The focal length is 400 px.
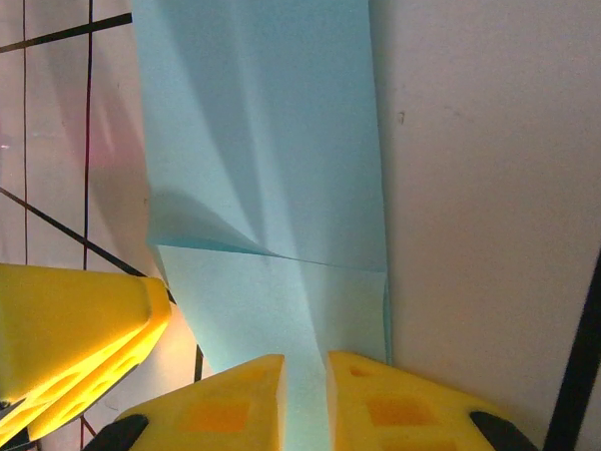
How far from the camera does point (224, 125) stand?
11.8 centimetres

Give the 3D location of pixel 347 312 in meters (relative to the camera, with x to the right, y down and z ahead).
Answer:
(0.011, 0.021, 0.093)

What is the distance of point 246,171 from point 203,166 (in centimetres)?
2.1

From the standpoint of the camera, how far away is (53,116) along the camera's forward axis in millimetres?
213

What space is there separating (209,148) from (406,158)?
67 millimetres

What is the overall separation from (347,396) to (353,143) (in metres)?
0.053

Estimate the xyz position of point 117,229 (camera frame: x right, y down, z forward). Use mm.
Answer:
(-80, 2, 170)

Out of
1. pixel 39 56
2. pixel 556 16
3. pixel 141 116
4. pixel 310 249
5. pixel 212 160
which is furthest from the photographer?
pixel 39 56

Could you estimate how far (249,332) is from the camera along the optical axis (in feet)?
0.381

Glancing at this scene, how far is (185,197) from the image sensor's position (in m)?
0.134

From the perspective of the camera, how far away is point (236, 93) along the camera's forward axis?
114mm

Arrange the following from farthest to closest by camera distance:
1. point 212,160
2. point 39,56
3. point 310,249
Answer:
1. point 39,56
2. point 212,160
3. point 310,249

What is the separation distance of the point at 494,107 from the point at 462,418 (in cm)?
5.3

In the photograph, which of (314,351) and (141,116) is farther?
(141,116)

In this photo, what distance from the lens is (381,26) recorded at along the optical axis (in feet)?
0.271

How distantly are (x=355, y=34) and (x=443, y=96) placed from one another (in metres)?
0.026

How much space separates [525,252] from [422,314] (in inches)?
0.91

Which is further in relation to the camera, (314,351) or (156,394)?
(156,394)

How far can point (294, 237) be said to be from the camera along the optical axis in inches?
4.03

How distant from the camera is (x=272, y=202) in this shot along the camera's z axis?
0.351 feet

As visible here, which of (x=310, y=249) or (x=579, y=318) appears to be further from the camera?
(x=310, y=249)

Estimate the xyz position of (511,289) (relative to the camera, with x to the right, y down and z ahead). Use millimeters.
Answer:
(37, 11, 69)

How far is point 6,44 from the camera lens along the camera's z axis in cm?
26.4
